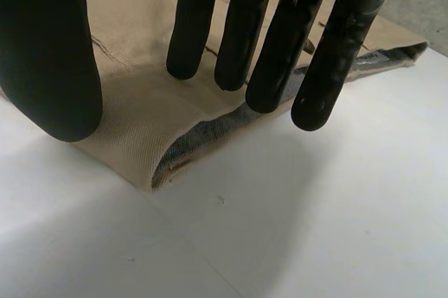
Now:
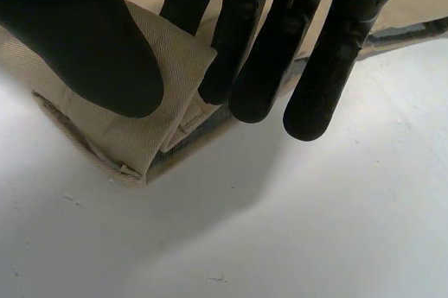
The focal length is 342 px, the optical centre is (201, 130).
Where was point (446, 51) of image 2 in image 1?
[419, 209]
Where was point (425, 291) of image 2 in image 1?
out of view
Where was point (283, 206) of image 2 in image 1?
out of view
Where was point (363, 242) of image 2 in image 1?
out of view
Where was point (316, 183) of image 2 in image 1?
out of view
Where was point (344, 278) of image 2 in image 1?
out of view
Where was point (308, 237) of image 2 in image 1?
out of view
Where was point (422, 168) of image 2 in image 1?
out of view
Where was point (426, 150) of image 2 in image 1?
out of view
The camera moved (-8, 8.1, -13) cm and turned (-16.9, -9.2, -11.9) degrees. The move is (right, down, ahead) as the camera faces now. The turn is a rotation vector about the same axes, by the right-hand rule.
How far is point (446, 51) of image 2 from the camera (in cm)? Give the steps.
Match in image 1: (419, 209)
Lens distortion: small
Corrected for the turn = (419, 209) rotated by (16.9, 9.2, 11.9) degrees = (480, 163)
Parallax in y = 163 - 51 = 112 px
Pixels from centre = 163 - 130 = 33 px
Depth = (focal length × move down - pixels from centre × move ahead) / parallax = (342 × 8.1 - 33 × (-13)) / 112 = (2770.2 - (-429)) / 112 = 3199.2 / 112 = 28.6 cm
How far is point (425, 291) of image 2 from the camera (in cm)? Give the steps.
Match in image 1: out of view, so can't triangulate
Estimated depth ≈ 16.3 cm
